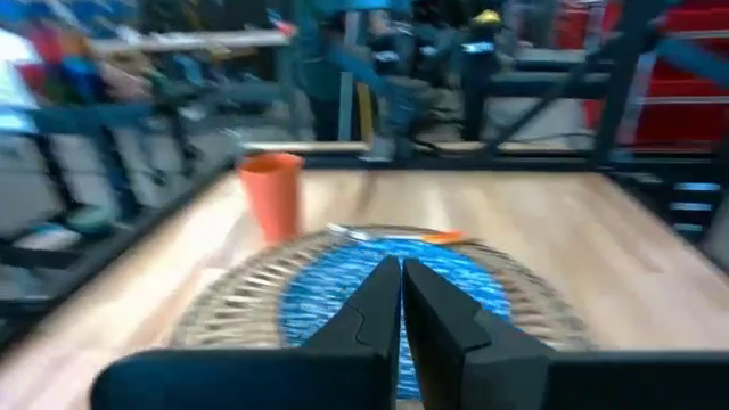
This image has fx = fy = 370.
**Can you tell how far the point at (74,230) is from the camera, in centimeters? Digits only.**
167.1

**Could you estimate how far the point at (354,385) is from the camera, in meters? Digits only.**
0.035

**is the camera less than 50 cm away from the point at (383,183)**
Nope

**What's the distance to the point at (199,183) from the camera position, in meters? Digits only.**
0.665

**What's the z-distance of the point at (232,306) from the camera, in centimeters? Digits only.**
38.0

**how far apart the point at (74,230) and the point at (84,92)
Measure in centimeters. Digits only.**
80.2

